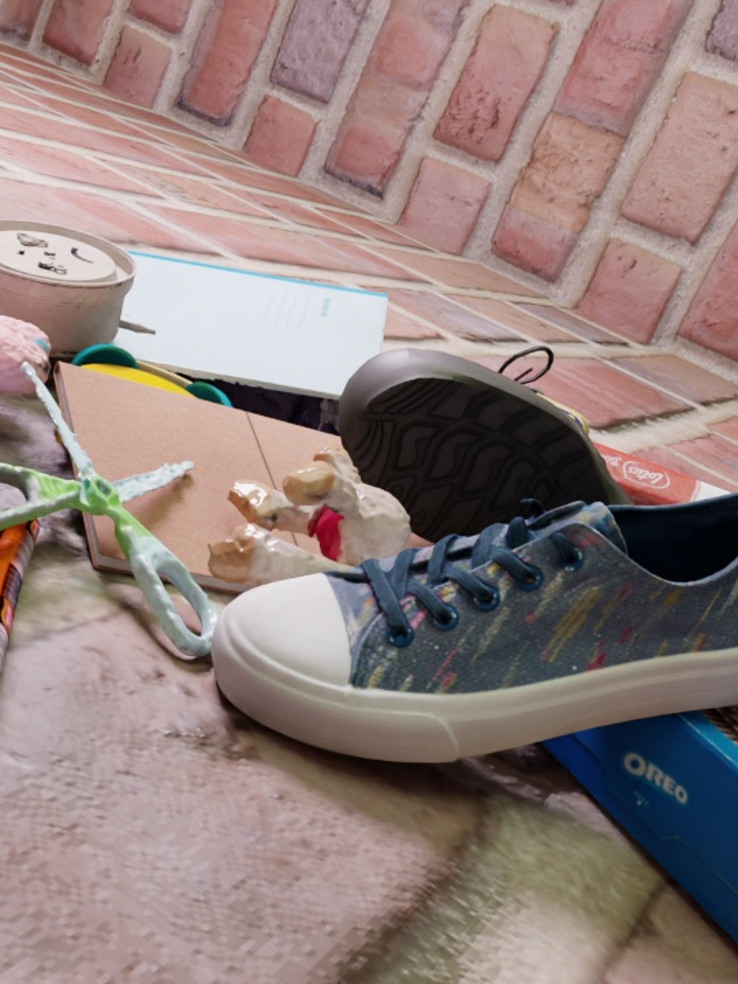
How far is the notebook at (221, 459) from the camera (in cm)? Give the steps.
Edge pixels: (57, 370), (339, 445)
Actual size ≈ 14.5 cm
Apparent size = √((339 - 57)² + (445 - 370)²) = 292 px
Focal length ≈ 1250 px
Depth = focal length × actual size / apparent size = 1250 × 14.5 / 292 = 62.1 cm
